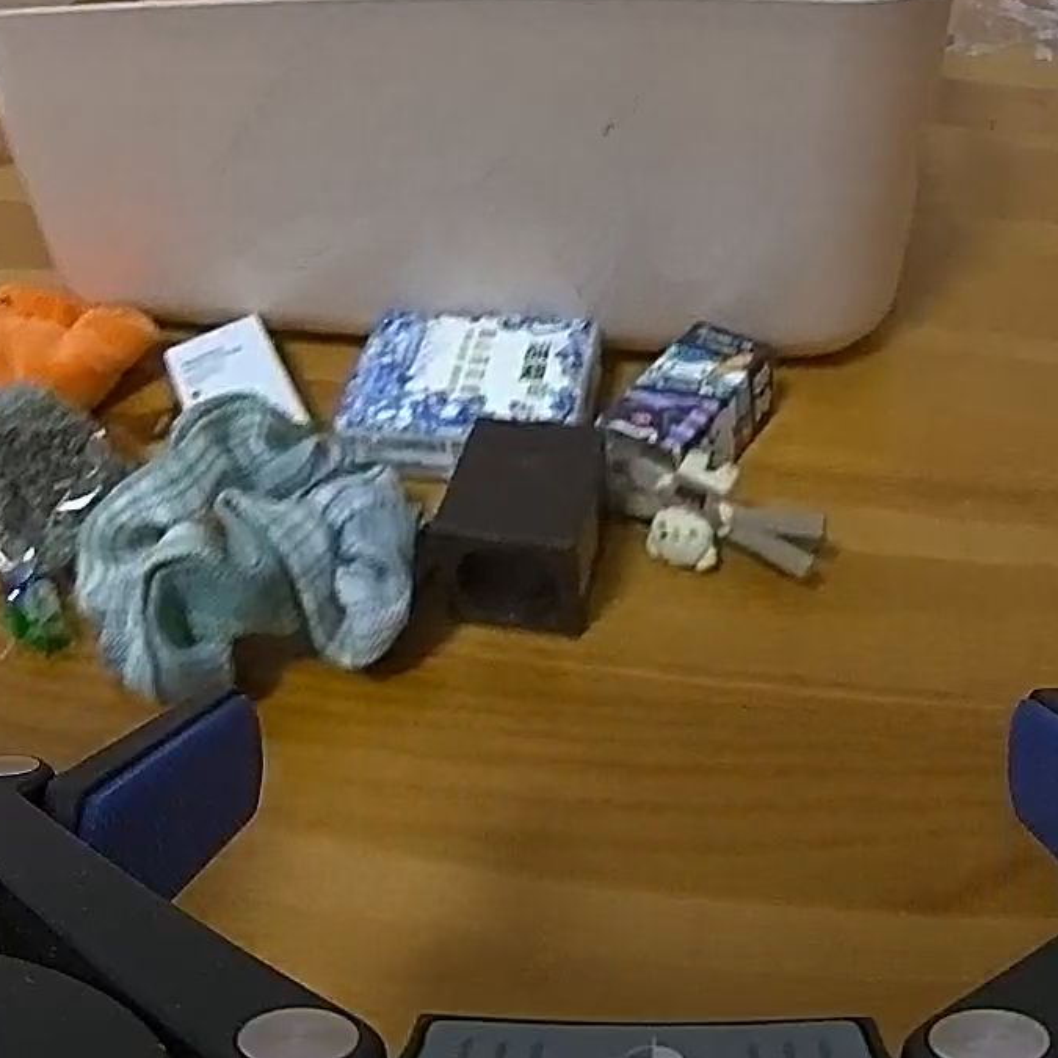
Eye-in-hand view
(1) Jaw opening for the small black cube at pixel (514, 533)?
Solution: Somewhere near 3.7 cm.
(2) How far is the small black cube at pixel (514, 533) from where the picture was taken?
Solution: Close to 25.4 cm.
